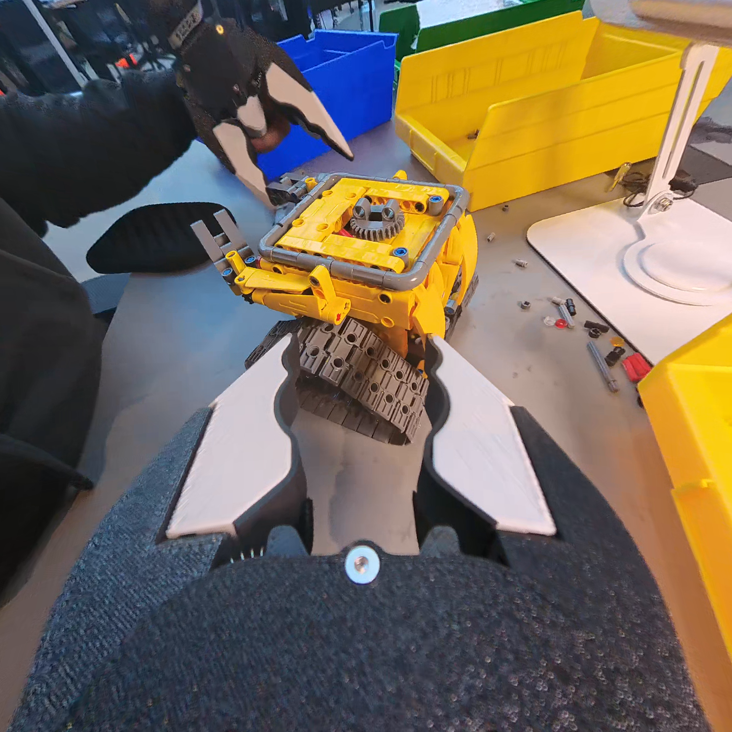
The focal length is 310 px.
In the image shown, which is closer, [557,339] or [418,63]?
[557,339]

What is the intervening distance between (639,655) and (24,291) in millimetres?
372

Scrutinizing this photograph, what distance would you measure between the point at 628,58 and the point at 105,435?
0.707 meters

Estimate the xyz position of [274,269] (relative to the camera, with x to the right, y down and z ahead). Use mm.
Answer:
(-50, -53, 168)

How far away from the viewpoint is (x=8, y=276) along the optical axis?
0.227 meters

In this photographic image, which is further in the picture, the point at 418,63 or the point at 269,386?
the point at 418,63

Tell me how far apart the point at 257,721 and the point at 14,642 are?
25.7 cm

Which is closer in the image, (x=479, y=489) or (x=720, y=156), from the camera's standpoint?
(x=479, y=489)

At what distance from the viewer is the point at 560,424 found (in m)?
0.203

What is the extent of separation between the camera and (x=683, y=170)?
13.00 inches

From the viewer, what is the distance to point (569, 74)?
440 millimetres

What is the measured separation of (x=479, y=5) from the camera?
0.505m

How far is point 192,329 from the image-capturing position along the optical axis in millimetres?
302

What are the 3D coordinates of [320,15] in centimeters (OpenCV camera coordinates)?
(-37.3, -289.8, 253.6)

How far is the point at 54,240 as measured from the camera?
48.0 cm

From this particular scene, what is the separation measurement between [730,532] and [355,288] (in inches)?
7.28

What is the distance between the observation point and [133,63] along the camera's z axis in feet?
12.152

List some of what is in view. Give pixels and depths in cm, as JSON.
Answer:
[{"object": "blue bin", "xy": [349, 80], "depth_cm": 45.2}, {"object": "worktop", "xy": [177, 336], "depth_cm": 30.0}]
